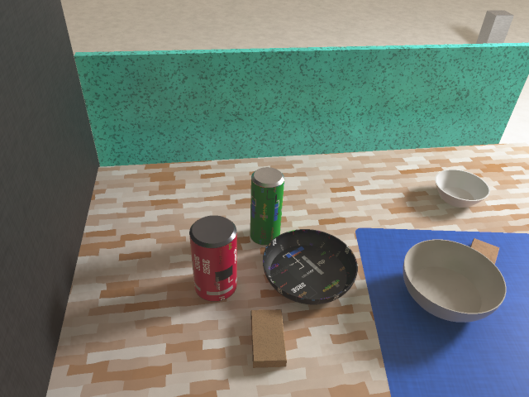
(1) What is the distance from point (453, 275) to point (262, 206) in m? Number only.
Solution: 0.330
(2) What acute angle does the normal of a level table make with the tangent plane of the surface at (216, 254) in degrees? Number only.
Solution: 0
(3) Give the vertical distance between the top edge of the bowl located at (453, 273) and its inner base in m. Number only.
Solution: 0.043
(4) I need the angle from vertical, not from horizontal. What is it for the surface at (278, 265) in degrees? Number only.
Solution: 90
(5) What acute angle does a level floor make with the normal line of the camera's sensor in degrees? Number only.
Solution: 39
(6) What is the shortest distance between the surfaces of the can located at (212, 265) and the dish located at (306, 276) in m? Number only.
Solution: 0.042
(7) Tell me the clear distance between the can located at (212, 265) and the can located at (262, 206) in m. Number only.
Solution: 0.079
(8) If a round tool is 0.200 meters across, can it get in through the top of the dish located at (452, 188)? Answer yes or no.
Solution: no
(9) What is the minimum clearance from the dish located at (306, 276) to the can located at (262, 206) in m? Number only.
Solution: 0.011
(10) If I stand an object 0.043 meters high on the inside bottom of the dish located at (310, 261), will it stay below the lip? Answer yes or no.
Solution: no
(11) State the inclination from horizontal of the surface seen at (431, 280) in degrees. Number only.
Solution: 0
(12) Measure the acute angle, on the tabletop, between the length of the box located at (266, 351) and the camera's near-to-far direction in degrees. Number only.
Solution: 5
